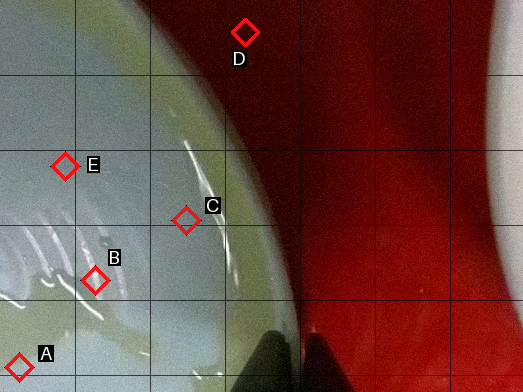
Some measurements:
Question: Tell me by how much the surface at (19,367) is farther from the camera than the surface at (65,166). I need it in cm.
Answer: Around 3.0cm

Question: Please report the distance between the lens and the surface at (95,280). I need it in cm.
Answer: Around 11.5cm

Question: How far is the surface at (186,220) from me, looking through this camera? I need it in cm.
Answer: Around 10.1cm

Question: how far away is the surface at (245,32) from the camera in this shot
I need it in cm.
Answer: Around 8.3cm

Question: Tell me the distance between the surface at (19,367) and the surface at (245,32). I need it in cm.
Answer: Around 11.6cm

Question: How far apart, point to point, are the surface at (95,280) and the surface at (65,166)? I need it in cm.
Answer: Around 2.9cm

